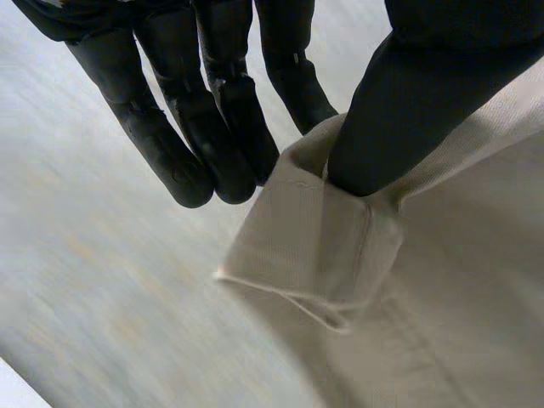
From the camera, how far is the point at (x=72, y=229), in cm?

64.9 cm

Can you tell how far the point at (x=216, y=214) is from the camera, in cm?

68.6 cm

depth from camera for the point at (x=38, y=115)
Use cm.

66.6 cm

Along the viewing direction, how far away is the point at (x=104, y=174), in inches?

26.3 in

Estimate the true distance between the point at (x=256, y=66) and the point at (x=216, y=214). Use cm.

32.8 cm

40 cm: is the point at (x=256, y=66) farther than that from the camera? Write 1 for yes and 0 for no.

1

